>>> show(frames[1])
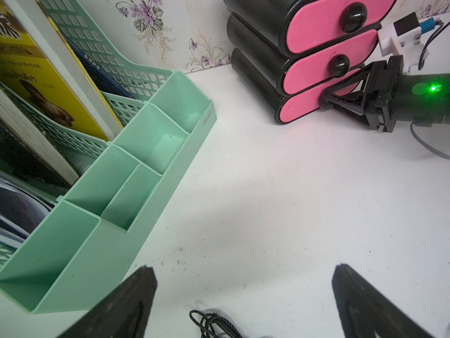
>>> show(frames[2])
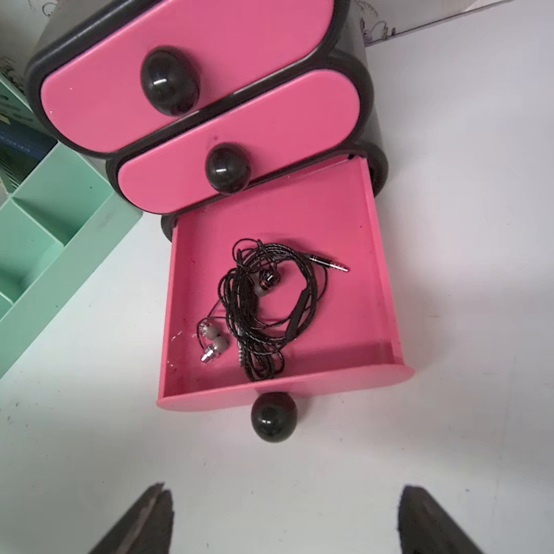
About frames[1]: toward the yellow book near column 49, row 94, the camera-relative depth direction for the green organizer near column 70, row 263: farther
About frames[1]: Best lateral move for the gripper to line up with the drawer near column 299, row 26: right.
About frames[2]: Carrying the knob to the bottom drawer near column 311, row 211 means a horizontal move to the right in the frame.
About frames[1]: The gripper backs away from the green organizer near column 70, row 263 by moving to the right.
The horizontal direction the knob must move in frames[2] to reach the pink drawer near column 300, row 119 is right.
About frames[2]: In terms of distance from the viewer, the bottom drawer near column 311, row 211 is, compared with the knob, farther.
